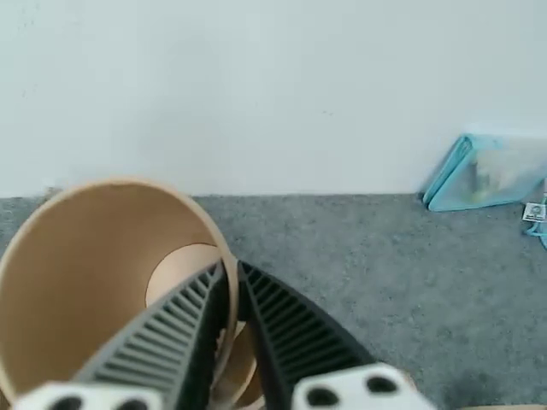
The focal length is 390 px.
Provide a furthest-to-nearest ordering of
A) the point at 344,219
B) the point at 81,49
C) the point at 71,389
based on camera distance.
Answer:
the point at 344,219
the point at 81,49
the point at 71,389

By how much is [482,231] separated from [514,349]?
0.140 metres

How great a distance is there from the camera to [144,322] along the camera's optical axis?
0.306ft

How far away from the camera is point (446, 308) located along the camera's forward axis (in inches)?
15.71

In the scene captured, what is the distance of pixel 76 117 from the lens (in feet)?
1.211

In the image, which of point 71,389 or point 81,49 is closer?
point 71,389

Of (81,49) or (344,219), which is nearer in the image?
(81,49)

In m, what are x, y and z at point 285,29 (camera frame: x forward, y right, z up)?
(0.323, 0.010, 0.149)

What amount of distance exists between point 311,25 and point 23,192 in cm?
35.1

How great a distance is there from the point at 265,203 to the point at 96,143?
184 millimetres

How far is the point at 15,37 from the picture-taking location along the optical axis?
303 mm

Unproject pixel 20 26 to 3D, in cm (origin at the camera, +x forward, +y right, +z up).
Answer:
(29.7, -19.6, 14.0)

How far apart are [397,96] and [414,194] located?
14.8 cm

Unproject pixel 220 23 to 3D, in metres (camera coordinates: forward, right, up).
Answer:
(0.313, -0.043, 0.149)

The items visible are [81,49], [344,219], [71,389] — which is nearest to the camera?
[71,389]

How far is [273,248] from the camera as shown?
0.388m

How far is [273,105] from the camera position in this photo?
1.258 ft

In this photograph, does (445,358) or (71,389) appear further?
(445,358)

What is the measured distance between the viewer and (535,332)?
409 mm

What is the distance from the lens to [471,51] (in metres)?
0.360

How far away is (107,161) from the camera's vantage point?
41.4 cm

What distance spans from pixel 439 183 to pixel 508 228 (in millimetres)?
101

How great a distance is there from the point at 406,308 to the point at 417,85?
0.732ft
